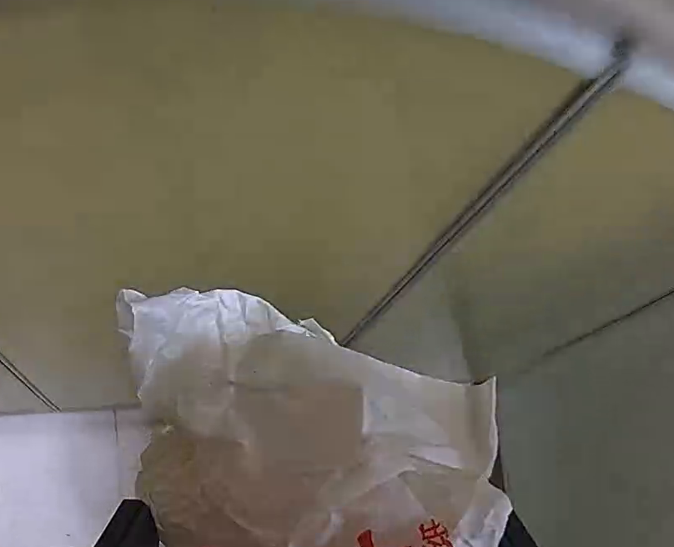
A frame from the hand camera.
Measure the straight-line distance from pixel (70,42) to pixel (169,95).
Options: 3.0 centimetres | 4.8 centimetres
Answer: 4.8 centimetres
From the camera's point of view, is pixel (70,42) or pixel (366,116) farther away?
Options: pixel (70,42) | pixel (366,116)
Answer: pixel (366,116)
Tell me how far into the scene pixel (300,377) sits, measured from the camera.
Options: 9.7 centimetres | 20.0 centimetres | 41.0 centimetres | 4.7 centimetres
Answer: 9.7 centimetres
From the camera's point of view, is pixel (379,311) or pixel (169,95) farther away?
Options: pixel (379,311) | pixel (169,95)
Answer: pixel (379,311)
Is the camera more than 90 centimetres away from pixel (413,284)?
Options: Yes | No
Answer: No
